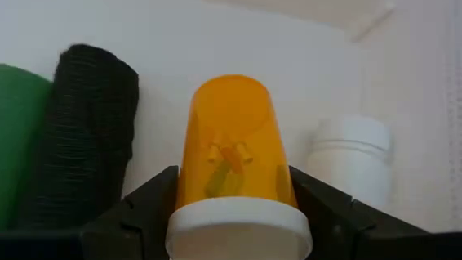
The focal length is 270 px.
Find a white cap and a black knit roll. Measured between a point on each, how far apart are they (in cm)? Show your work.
White cap: pixel (239, 236), depth: about 6.8 cm
Black knit roll: pixel (83, 154), depth: about 13.2 cm
Offset across the image: about 7.1 cm
Depth offset = 13.2 - 6.8 = 6.4 cm
Distance = sqrt(offset across the image^2 + depth offset^2) = sqrt(7.1^2 + 6.4^2) = 9.6 cm
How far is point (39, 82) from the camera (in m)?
0.146
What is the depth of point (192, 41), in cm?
19.1
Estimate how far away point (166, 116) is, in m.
0.177
